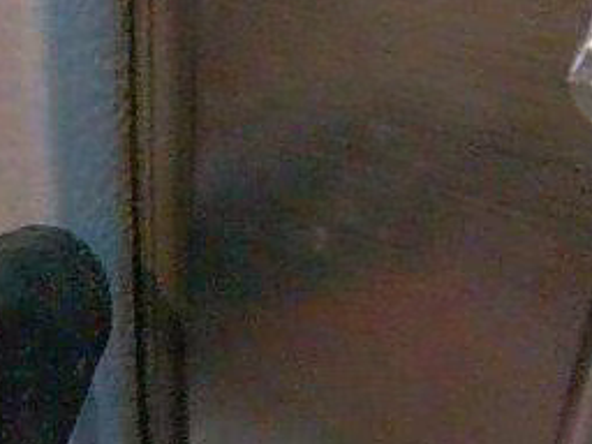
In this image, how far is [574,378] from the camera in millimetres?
87

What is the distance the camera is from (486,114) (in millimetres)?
81

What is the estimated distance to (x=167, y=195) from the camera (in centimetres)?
10.5

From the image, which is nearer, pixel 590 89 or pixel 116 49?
pixel 590 89

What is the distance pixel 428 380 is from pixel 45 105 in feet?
0.16

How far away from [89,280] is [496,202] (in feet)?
0.14

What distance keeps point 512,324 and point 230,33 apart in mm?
40

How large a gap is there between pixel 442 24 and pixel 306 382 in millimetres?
45

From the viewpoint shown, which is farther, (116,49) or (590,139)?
(116,49)

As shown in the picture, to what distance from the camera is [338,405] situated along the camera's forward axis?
105mm

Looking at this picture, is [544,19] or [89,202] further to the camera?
[89,202]

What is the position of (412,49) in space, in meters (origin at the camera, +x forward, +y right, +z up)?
(0.083, 0.010, 0.015)

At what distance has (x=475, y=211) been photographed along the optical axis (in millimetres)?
86

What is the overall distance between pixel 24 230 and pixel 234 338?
26 mm

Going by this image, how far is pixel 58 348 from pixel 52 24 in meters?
0.03

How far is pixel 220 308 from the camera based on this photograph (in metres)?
0.11

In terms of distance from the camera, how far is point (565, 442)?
9.0 cm

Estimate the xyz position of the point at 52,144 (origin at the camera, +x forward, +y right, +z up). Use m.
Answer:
(0.101, -0.026, 0.008)

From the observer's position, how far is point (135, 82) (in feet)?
0.34

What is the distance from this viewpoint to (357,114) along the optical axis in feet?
0.29

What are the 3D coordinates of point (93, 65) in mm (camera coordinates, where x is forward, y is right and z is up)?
(99, -21, 16)
